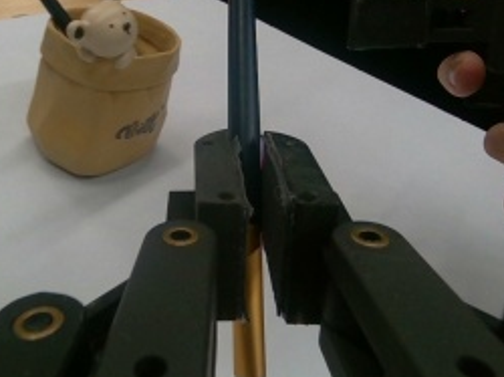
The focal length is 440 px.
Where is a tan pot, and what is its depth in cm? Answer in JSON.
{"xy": [97, 109], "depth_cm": 23.2}
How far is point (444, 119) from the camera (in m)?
0.456
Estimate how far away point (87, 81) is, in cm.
22.3
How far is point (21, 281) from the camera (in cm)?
19.8
